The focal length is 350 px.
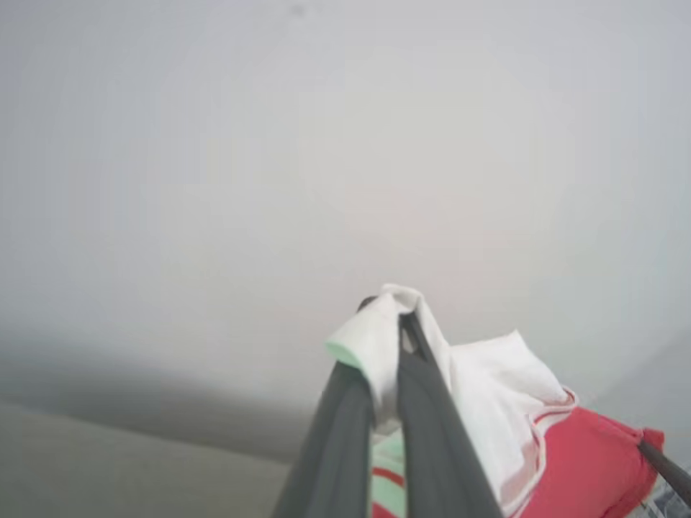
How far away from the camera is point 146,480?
29.5 cm

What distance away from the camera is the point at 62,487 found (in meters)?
0.261

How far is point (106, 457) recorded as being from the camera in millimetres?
291

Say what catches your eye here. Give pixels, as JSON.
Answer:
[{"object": "pale wall", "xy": [362, 144]}]

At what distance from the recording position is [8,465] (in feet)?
0.828

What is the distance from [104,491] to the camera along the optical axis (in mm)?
273
